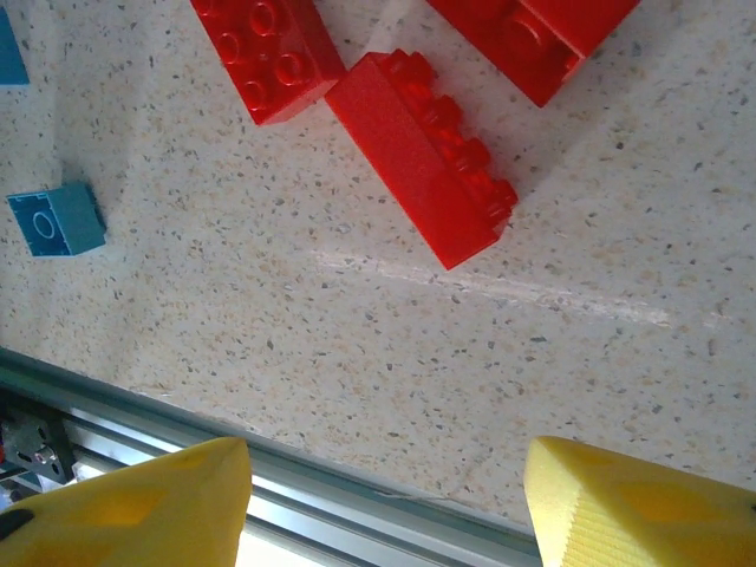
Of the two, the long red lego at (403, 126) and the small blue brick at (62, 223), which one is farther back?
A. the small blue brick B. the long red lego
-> A
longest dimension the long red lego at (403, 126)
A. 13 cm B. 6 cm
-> B
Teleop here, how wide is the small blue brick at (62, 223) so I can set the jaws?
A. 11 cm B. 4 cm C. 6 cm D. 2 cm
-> B
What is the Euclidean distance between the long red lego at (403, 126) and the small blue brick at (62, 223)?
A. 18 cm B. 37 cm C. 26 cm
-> A
